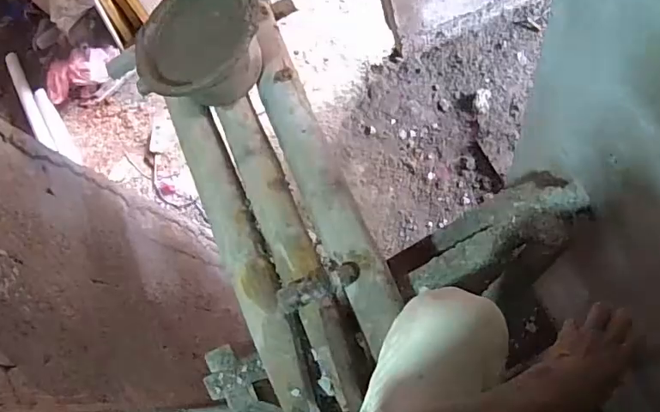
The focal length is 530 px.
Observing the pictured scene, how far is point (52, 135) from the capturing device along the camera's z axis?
2813 millimetres

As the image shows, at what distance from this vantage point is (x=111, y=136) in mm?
2778

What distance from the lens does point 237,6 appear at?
2.904 ft

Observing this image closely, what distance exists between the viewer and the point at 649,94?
530mm

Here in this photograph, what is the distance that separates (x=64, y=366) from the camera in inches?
32.39

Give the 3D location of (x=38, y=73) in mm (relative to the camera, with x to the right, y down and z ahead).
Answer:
(-2049, -945, 3201)

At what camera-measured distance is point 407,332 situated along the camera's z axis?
20.24 inches

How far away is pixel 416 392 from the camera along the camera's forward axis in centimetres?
48.5

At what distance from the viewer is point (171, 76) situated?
895 millimetres

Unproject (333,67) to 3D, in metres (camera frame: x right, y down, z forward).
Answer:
(0.005, -0.697, 2.609)

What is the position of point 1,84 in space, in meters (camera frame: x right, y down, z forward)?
(-2.559, -0.977, 3.442)

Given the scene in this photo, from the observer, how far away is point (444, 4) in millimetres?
2186
